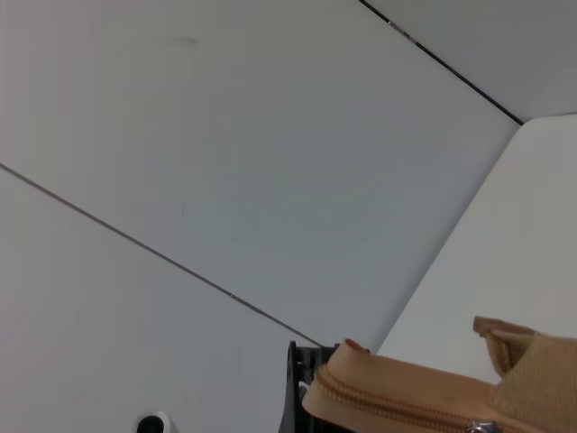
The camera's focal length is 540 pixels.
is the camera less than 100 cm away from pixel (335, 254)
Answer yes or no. yes
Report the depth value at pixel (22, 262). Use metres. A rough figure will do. 0.62 m.
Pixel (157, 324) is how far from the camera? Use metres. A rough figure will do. Pixel (157, 324) sits about 0.67 m away.
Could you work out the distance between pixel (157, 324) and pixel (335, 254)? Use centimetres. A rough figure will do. Approximately 24 cm.
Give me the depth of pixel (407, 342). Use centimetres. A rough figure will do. Estimated at 68 cm.
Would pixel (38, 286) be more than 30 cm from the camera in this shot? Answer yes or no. yes
